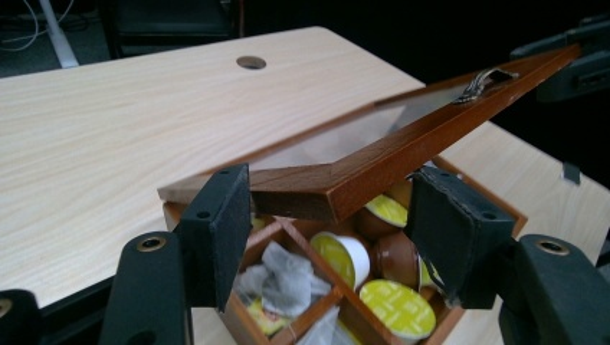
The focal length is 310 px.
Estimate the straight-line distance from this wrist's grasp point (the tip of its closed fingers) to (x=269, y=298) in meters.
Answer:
0.117

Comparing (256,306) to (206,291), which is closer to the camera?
(206,291)

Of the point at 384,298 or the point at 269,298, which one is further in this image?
the point at 384,298

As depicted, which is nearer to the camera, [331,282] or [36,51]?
[331,282]

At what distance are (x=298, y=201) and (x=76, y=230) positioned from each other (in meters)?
0.250

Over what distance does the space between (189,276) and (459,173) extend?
309 mm

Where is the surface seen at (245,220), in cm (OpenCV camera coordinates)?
(-1.7, 1.5, 9.4)

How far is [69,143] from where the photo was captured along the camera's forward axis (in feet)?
1.059

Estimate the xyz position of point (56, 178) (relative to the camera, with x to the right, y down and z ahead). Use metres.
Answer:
(-0.231, 0.007, 0.289)

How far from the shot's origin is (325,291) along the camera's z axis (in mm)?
206

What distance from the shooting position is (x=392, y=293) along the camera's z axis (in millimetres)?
228

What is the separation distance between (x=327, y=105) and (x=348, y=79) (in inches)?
3.98

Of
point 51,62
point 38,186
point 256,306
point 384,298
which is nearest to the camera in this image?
point 256,306

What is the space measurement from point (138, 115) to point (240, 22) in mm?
1019

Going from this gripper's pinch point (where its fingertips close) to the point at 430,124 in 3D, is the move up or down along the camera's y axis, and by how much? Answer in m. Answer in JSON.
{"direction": "up", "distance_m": 0.028}

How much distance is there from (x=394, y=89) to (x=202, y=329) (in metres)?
0.465

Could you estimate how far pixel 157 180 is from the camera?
1.011 ft

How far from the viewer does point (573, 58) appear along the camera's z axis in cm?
22.7

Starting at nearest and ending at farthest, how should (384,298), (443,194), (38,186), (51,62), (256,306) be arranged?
(443,194), (256,306), (384,298), (38,186), (51,62)

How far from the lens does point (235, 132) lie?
0.380 m

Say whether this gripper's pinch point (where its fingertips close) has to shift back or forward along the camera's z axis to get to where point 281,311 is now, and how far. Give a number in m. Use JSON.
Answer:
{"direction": "forward", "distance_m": 0.078}

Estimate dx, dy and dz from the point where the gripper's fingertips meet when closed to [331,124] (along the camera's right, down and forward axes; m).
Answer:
(0.019, -0.057, 0.218)

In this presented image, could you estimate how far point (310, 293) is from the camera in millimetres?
198

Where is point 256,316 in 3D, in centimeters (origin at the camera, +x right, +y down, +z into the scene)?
(-2.9, 9.0, 19.1)

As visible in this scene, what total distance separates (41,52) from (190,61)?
61.74 inches

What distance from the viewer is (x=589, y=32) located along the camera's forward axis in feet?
0.778

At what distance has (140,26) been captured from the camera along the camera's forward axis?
98.8 centimetres
